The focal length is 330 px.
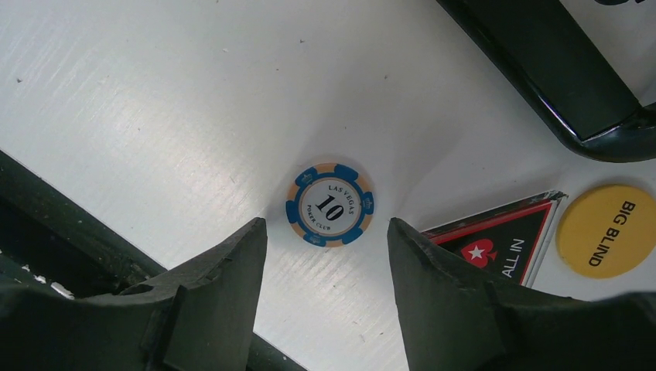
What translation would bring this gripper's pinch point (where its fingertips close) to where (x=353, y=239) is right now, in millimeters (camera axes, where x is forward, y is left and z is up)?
(9, -12, -8)

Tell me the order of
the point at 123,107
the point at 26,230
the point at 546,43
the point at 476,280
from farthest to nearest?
the point at 26,230 > the point at 123,107 > the point at 546,43 > the point at 476,280

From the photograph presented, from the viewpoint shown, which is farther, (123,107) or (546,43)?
(123,107)

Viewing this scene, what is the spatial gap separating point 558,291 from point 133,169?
21.4cm

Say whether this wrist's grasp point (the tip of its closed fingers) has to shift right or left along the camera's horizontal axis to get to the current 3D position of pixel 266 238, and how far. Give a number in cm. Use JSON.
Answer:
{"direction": "left", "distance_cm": 2.6}

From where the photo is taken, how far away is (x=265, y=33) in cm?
13.4

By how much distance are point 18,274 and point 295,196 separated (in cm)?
13.9

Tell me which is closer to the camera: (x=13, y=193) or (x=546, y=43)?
(x=546, y=43)

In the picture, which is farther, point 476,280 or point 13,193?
point 13,193

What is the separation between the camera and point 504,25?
4.69 inches

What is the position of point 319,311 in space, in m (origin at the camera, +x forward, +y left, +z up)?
(0.170, 0.006, -0.064)

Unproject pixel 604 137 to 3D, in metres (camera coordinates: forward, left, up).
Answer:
(0.130, -0.108, 0.019)

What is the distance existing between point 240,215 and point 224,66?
0.214 feet

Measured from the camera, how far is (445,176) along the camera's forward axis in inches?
5.97

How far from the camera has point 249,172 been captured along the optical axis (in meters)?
0.150

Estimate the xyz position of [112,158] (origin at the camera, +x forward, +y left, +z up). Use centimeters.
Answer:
(14.7, 9.7, 1.2)

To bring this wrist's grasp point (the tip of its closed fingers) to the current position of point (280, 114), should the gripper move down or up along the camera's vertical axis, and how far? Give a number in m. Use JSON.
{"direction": "up", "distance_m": 0.047}

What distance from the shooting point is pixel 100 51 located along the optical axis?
0.443 ft

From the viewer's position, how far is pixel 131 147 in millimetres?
146

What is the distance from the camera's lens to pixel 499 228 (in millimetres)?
151

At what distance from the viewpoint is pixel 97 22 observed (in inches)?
5.20

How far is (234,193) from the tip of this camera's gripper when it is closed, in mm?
45

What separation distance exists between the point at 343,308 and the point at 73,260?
140 mm

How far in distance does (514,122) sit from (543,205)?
3.9 centimetres

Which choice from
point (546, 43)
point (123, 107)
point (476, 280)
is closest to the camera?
point (476, 280)

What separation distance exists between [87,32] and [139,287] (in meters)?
0.117

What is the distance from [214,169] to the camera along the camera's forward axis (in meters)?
0.149
